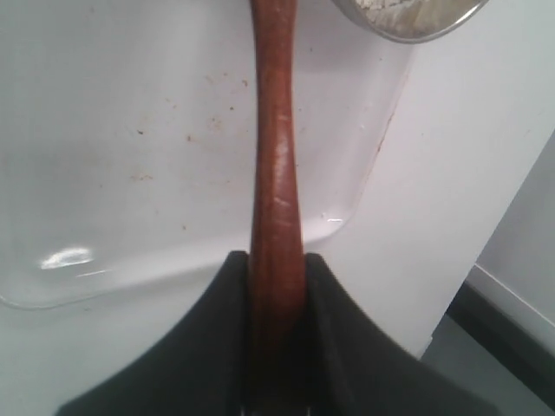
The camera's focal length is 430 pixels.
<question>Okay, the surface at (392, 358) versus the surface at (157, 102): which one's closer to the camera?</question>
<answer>the surface at (392, 358)</answer>
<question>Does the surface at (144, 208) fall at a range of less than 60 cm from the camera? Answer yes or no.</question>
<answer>yes</answer>
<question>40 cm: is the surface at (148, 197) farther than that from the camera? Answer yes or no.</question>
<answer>no</answer>
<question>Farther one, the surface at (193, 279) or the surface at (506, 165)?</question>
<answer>the surface at (506, 165)</answer>
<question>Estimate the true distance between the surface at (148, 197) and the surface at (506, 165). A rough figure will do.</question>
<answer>roughly 44 cm</answer>
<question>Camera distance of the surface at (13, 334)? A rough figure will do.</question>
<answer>roughly 24 cm</answer>
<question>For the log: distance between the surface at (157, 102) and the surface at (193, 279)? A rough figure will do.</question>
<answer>roughly 13 cm</answer>
